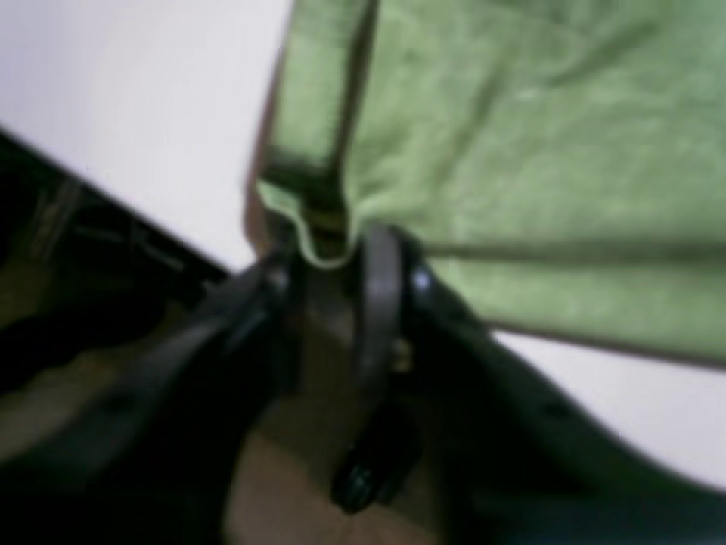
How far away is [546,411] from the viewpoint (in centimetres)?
6.2

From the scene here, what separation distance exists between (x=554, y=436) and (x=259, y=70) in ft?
0.322

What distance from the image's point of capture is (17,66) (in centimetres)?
9.4

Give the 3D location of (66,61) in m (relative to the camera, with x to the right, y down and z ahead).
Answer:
(-0.072, -0.051, 0.095)

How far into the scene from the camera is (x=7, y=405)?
77.9 centimetres

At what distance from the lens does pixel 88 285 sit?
2.694 feet

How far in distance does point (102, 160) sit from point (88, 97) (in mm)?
15

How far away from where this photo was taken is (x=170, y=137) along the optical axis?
0.100m

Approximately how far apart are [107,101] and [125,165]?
0.016 meters

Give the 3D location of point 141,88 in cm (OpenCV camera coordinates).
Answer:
(-5.4, -4.5, 9.7)

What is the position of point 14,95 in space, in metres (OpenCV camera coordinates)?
(-0.086, -0.044, 0.095)

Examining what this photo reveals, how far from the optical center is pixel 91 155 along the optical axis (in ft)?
0.324

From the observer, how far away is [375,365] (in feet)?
0.320

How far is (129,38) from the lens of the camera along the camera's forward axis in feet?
0.312

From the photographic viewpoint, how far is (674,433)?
13.2 centimetres
